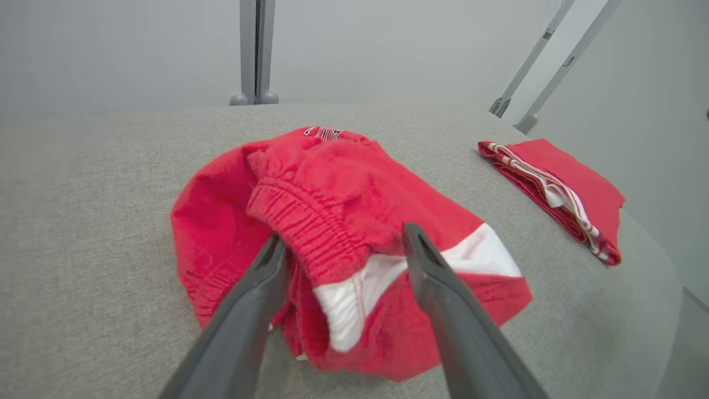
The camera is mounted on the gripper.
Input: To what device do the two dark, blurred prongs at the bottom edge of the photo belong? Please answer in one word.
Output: Gripper
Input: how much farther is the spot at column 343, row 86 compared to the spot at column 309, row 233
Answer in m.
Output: 0.648 m
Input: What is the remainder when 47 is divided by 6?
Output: The remainder when 47 is divided by 6 is 5.
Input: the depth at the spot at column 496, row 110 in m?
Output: 1.124 m
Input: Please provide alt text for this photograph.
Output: Two red and white fabric items, one crumpled and one folded, lie on a grey surface.
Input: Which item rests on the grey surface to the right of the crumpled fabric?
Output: A neatly folded red and white piece of fabric rests to the right of it.
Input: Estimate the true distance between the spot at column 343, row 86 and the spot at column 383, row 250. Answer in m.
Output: 0.707 m
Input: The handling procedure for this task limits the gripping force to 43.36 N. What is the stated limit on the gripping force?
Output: 43.36 N
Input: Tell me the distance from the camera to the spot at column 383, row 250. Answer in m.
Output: 0.105 m
